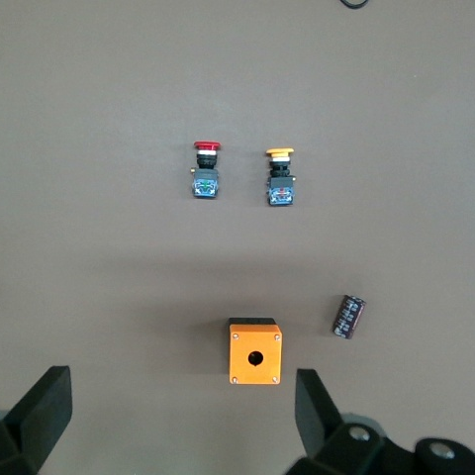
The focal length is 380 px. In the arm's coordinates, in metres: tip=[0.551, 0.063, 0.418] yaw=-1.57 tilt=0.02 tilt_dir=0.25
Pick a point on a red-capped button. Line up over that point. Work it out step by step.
Red-capped button: at (204, 145)
Spot straight below the gripper: (204, 251)
Offset right in the picture ≈ 0.002 m
Offset up in the picture ≈ 0.154 m
Picture right, in the arm's axes = (cos(yaw), sin(yaw)) = (cos(-1.57), sin(-1.57)) = (0.001, -1.000)
Picture up, in the arm's axes = (-sin(yaw), cos(yaw)) = (1.000, 0.001)
Move = offset right × picture right + offset up × picture up = 0.002 × (0.001, -1.000) + 0.154 × (1.000, 0.001) = (0.154, -0.002) m
New position = tip + move = (0.551, 0.063) + (0.154, -0.002) = (0.705, 0.061) m
Distance to move = √(0.154² + (-0.002)²) = 0.154 m
Already lined up (within 0.02 m)? 0.154 ≥ 0.02, so no
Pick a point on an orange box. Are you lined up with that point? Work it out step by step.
Orange box: at (254, 336)
Spot straight below the gripper: (204, 251)
Offset right in the picture ≈ 0.071 m
Offset up in the picture ≈ -0.114 m
Picture right, in the arm's axes = (cos(yaw), sin(yaw)) = (cos(-1.57), sin(-1.57)) = (0.001, -1.000)
Picture up, in the arm's axes = (-sin(yaw), cos(yaw)) = (1.000, 0.001)
Move = offset right × picture right + offset up × picture up = 0.071 × (0.001, -1.000) + (-0.114) × (1.000, 0.001) = (-0.114, -0.071) m
New position = tip + move = (0.551, 0.063) + (-0.114, -0.071) = (0.437, -0.008) m
Distance to move = √((-0.114)² + (-0.071)²) = 0.134 m
Lined up (within 0.02 m)? 0.134 ≥ 0.02, so no
